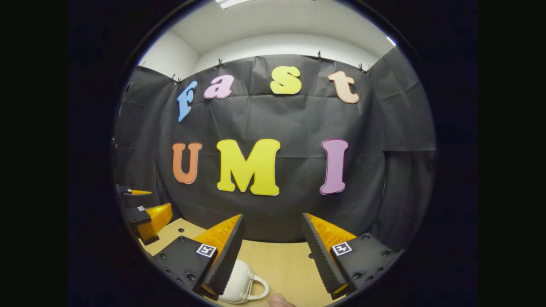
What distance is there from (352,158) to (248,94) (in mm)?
724

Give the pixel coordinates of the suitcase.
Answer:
[239,285]

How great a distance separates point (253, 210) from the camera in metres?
0.720

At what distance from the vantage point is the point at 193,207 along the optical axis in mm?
823

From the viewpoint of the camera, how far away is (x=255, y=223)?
2.398 ft

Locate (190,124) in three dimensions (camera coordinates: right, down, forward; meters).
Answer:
(-0.553, -0.329, 0.813)

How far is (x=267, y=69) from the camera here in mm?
699

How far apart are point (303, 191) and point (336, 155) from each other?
265 millimetres

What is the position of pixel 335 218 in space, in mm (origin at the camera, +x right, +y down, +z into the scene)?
(356, 330, 674)

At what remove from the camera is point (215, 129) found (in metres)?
0.761

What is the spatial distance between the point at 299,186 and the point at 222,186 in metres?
0.415

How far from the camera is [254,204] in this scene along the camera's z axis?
71.7 centimetres

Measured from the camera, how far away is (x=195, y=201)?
0.815 meters

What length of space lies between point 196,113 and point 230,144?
41.4 cm

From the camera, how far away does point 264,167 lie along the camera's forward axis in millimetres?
703
